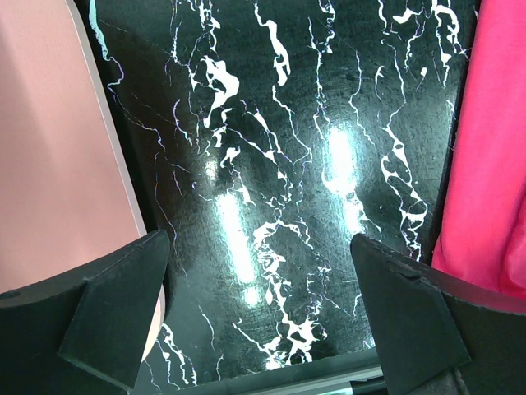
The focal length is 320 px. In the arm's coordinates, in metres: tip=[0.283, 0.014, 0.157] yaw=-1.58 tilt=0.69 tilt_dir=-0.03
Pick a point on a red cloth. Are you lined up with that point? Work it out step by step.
Red cloth: pixel (481, 244)
Spot straight below the gripper: (259, 192)
Offset right in the picture: about 0.207 m
Offset up in the picture: about -0.046 m
Picture right, in the arm's axes = (cos(yaw), sin(yaw)) = (cos(-1.58), sin(-1.58)) = (-0.009, -1.000)
Picture up, in the arm's axes = (-sin(yaw), cos(yaw)) = (1.000, -0.009)
Move = offset right * picture right + offset up * picture up = 0.207 * (-0.009, -1.000) + (-0.046) * (1.000, -0.009) = (-0.048, -0.207) m
Target = tip + move = (0.283, 0.014) + (-0.048, -0.207) = (0.235, -0.193) m
Distance to move = sqrt((-0.048)^2 + (-0.207)^2) = 0.212 m
Lined up (within 0.02 m)? 0.212 >= 0.02, so no
